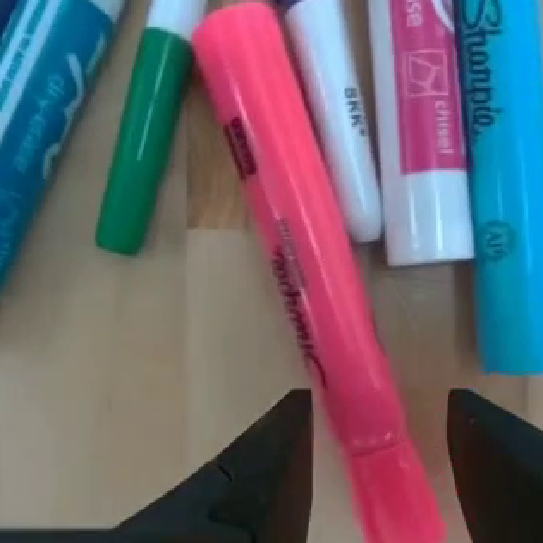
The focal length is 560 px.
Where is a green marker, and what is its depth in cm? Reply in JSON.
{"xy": [162, 66], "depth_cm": 11.4}
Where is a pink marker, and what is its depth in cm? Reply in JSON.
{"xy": [246, 67], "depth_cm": 10.9}
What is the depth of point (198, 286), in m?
0.127
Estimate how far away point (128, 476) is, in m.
0.129
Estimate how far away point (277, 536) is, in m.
0.069
